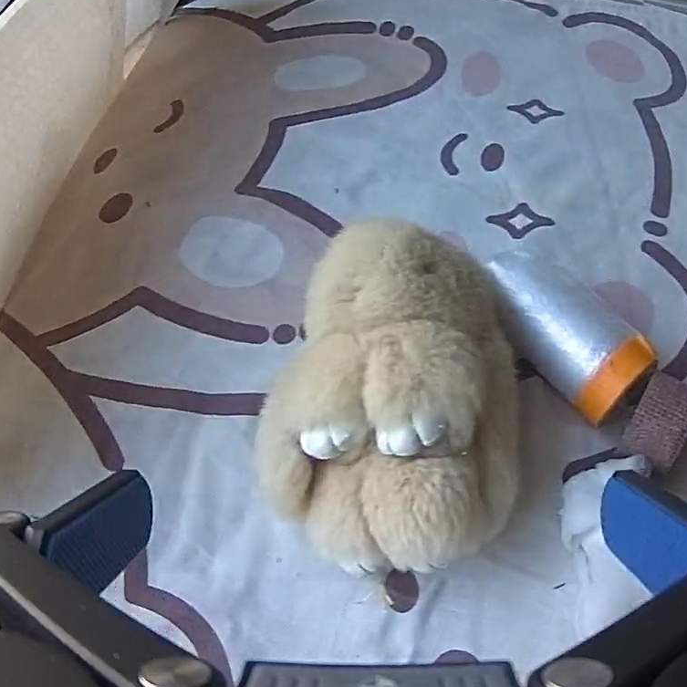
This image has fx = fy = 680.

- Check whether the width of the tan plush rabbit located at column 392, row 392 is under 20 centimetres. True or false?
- True.
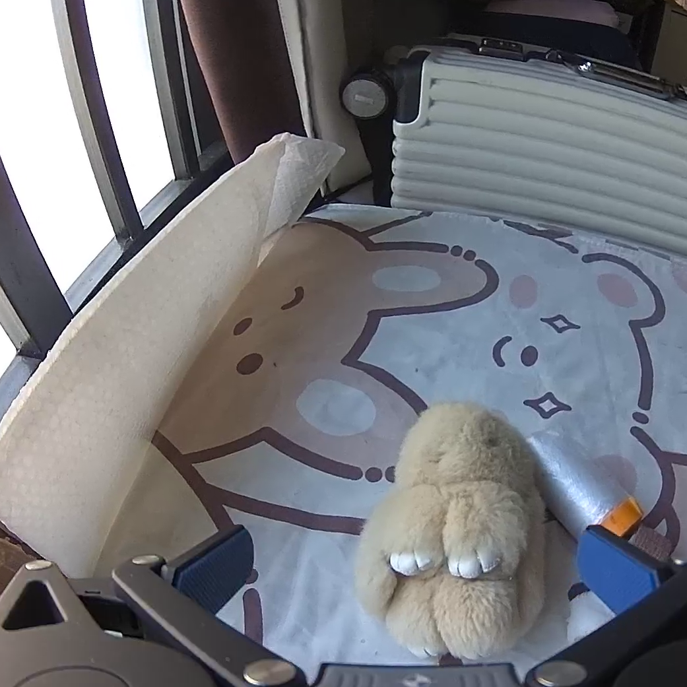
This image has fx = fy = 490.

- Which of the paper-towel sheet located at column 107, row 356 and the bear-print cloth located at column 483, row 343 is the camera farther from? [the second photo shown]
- The bear-print cloth.
